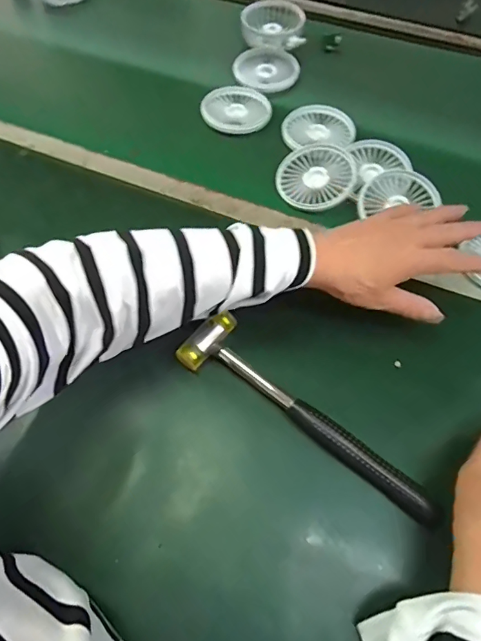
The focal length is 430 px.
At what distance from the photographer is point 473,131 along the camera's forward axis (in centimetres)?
58.0

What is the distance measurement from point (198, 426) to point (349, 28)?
63.5cm

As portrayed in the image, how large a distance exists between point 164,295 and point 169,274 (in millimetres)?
16

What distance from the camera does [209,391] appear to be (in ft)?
1.253

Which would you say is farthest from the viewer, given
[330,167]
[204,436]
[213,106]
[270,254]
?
[213,106]

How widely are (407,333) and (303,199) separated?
0.641ft

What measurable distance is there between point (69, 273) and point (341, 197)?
1.020 feet

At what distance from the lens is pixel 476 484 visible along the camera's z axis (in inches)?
11.38

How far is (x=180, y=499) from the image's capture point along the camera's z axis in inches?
13.77

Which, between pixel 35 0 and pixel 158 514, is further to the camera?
pixel 35 0

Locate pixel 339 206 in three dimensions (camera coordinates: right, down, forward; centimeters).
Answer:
(11.1, -12.8, 48.5)

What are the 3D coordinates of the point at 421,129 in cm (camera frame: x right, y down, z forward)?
(24.6, -25.9, 59.0)

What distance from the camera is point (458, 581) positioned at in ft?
0.882

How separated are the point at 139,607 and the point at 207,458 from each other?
0.373 ft

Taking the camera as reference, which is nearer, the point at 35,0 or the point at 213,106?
the point at 213,106

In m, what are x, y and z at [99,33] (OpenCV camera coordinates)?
(-0.245, -0.498, 0.752)

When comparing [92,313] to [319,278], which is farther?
[319,278]

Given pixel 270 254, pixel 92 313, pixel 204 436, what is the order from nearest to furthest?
1. pixel 92 313
2. pixel 270 254
3. pixel 204 436

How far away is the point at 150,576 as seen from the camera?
1.059 feet

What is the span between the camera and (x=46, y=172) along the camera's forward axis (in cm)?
50.3

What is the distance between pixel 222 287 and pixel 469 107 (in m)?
0.483

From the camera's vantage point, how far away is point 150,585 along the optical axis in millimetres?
319

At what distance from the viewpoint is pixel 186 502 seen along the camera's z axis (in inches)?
13.73
